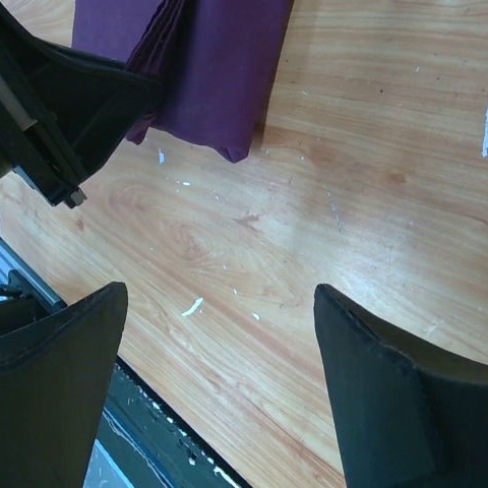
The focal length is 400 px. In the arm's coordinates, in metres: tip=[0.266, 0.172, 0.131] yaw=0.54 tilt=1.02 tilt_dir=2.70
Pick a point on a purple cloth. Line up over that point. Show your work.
Purple cloth: at (212, 50)
Going straight down, the gripper lands at: (357, 263)
Error right in the image ≈ -0.074 m
Error up in the image ≈ 0.129 m
Image right, in the arm's axes = (cos(yaw), sin(yaw)) = (cos(0.54), sin(0.54)) = (0.858, 0.514)
Image up, in the arm's axes = (-sin(yaw), cos(yaw)) = (-0.514, 0.858)
Move = error right · image right + error up · image up = -0.074 · (0.858, 0.514) + 0.129 · (-0.514, 0.858) = (-0.130, 0.073) m
Target = tip + move = (0.266, 0.172) + (-0.130, 0.073) = (0.136, 0.245) m
Length of the move = √((-0.130)² + 0.073²) = 0.149 m
Lined up before moving (within 0.02 m)? 0.149 ≥ 0.02, so no
